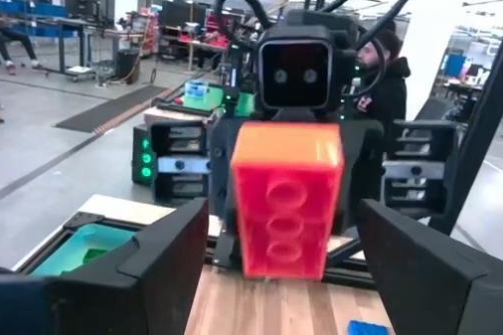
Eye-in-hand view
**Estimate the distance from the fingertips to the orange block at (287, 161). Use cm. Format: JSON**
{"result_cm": 2.3}

